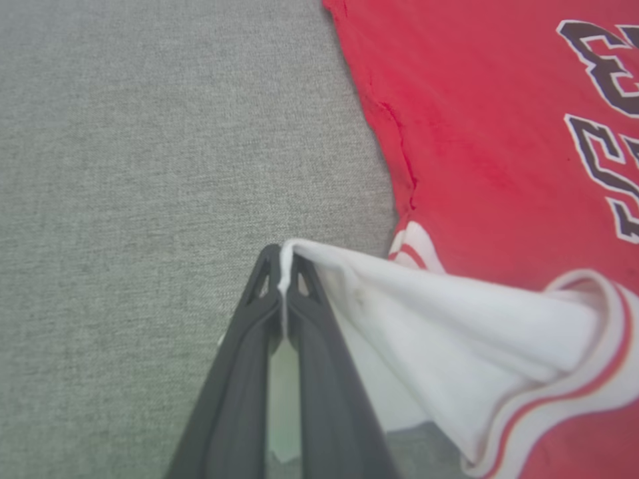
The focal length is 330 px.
So how far away from us is the spot at (371, 130) in this picture?
About 6.1 inches
Is the spot at (126, 330) more remote from the camera than the spot at (243, 199)? Answer yes or no.
No
What distance separates the spot at (293, 64) from the camera?
About 6.8 inches
What's the depth of the spot at (136, 84) in this frame?
About 6.3 inches
Is the spot at (220, 148) nearer to the camera than the spot at (114, 366), or the other way round?
The spot at (114, 366)
